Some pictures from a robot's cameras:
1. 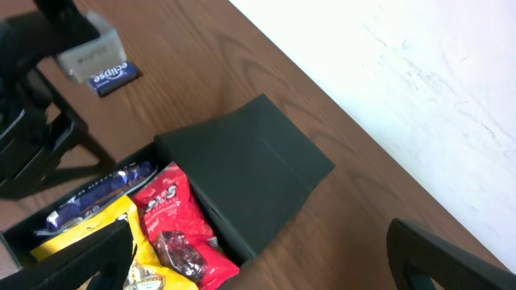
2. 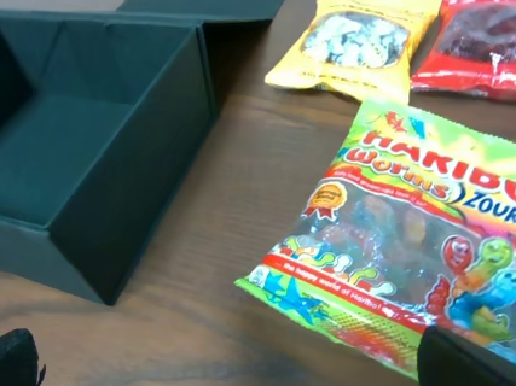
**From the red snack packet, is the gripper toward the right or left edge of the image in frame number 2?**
Left

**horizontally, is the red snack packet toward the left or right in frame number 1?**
Left

